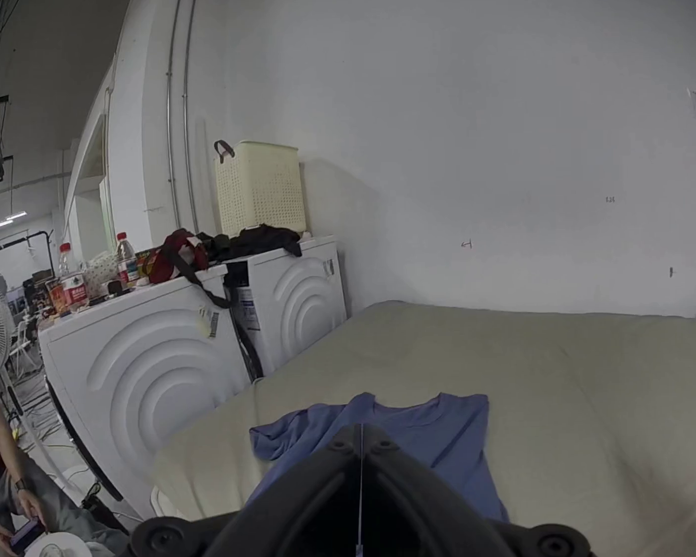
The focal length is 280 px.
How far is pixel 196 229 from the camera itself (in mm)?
1546

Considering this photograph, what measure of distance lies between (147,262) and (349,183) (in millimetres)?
986

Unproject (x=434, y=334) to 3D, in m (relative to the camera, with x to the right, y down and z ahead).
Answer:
(0.283, 0.182, 0.885)

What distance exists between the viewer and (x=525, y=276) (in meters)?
1.031

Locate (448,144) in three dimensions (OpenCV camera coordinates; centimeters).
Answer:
(41.8, -58.2, 108.4)

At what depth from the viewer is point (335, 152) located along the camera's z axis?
1361 millimetres

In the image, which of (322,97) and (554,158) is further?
(322,97)

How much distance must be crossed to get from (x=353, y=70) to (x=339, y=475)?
5.233ft

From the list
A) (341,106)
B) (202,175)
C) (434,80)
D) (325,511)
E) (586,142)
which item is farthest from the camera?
(202,175)

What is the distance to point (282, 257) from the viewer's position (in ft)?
3.290

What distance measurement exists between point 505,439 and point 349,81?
5.123ft

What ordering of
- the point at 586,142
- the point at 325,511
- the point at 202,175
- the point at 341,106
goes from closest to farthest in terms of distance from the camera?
the point at 325,511, the point at 586,142, the point at 341,106, the point at 202,175

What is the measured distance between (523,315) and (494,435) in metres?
0.663

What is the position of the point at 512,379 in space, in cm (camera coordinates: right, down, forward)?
(39.2, 23.4, 56.6)

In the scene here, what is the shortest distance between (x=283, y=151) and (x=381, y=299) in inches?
34.93

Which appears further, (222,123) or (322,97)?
(222,123)

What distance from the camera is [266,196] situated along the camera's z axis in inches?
47.65

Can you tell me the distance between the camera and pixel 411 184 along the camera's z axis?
3.972 ft

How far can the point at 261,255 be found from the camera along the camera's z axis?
3.004 feet

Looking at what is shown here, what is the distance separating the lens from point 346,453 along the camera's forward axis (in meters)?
0.080

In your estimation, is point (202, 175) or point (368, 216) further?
point (202, 175)

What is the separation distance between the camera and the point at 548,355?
2.067 feet

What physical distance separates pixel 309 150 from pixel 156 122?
94.9 cm
